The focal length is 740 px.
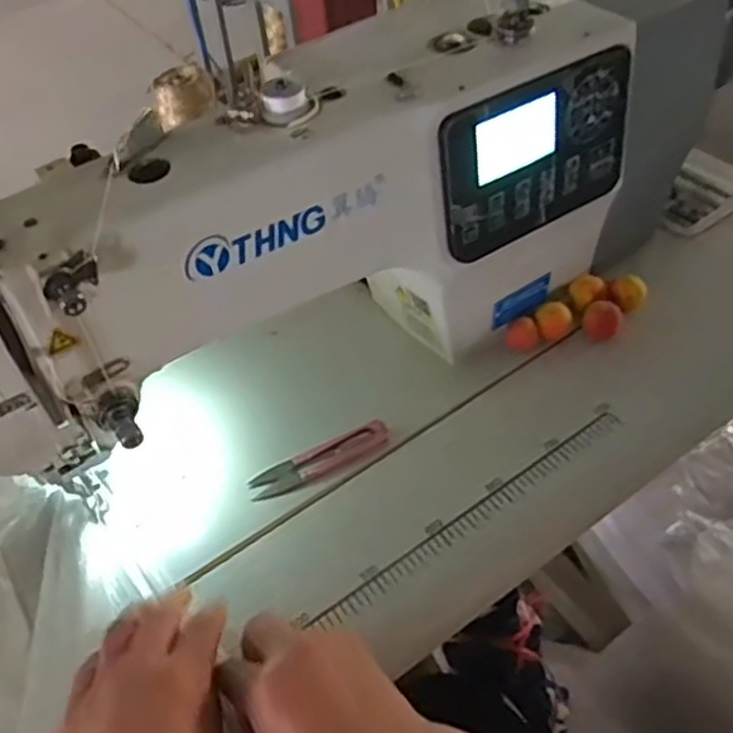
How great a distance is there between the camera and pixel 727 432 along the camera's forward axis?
98.6cm

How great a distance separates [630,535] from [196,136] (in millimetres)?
913

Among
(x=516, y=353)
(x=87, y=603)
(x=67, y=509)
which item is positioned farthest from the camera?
(x=516, y=353)

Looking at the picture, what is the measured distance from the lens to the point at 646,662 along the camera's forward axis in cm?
71.6

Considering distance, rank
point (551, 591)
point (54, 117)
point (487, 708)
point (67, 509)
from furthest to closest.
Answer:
point (54, 117), point (551, 591), point (487, 708), point (67, 509)

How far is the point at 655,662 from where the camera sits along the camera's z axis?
0.71 m

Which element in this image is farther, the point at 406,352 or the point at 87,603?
the point at 406,352

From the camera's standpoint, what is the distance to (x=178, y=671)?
0.37 m

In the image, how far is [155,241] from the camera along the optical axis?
0.36 metres

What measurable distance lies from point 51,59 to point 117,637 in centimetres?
253.8

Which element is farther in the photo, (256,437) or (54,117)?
(54,117)

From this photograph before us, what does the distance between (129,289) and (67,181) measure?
0.07 meters

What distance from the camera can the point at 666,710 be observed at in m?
0.70

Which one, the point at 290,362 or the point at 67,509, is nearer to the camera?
the point at 67,509

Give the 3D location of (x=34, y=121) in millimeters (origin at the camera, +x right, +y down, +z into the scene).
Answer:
(-1020, -751, 2166)

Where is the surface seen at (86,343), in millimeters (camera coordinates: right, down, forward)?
(-142, -12, 367)

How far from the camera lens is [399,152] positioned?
40.9 centimetres

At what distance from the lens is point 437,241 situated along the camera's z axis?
1.498 ft

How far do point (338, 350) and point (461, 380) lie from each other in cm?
9.7

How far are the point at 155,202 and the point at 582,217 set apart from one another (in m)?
0.33

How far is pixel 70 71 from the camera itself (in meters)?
2.37

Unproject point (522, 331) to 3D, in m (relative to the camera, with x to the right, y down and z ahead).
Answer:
(0.117, -0.028, 0.562)

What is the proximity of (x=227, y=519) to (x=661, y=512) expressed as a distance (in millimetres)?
742
